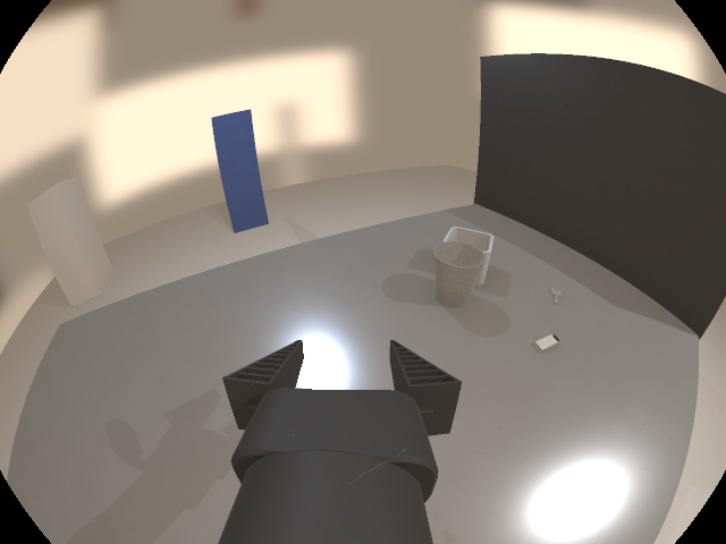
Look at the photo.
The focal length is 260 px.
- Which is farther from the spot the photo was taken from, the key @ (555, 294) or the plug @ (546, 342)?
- My answer is the key.
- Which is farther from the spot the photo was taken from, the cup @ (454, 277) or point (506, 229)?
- My answer is point (506, 229).
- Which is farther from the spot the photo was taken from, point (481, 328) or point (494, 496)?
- My answer is point (481, 328).
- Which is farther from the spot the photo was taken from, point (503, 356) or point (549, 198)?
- My answer is point (549, 198).
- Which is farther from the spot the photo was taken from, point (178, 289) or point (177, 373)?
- My answer is point (178, 289).
